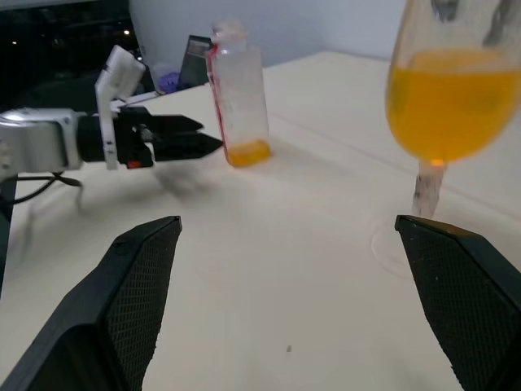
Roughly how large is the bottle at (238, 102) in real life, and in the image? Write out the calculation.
Physical span ≈ 15.8 cm
Edges: (230, 21), (245, 166)
Span in pixels = √((245 - 230)² + (166 - 21)²) = 146 px
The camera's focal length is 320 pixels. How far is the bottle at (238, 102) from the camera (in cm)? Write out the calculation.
Distance from the camera = focal length × physical span / span in pixels = 320 × 15.8 / 146 = 34.6 cm
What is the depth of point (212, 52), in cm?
33.8
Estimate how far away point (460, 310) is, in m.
0.072
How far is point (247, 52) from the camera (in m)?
0.345
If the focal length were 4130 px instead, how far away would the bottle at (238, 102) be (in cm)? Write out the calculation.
Distance from the camera = focal length × physical span / span in pixels = 4130 × 15.8 / 146 = 446.9 cm
